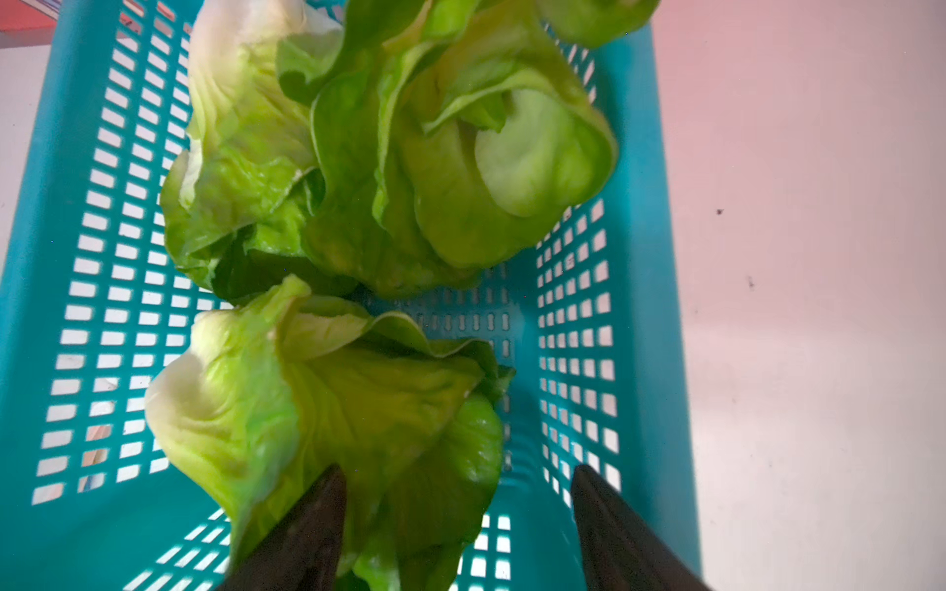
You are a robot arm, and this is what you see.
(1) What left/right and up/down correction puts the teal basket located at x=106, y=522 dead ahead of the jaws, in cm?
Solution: 17.4 left, 7.9 down
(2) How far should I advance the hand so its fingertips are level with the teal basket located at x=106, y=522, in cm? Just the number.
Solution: 3.5
